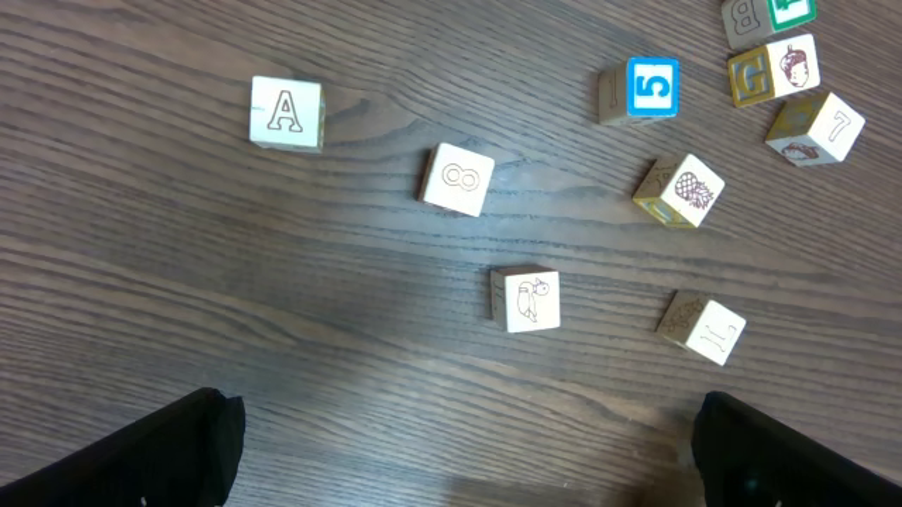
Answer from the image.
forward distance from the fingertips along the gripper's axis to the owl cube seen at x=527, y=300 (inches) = 5.3
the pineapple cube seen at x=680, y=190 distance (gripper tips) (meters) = 0.211
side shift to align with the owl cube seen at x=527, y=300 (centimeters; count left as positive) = -3.9
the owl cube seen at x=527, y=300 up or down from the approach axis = down
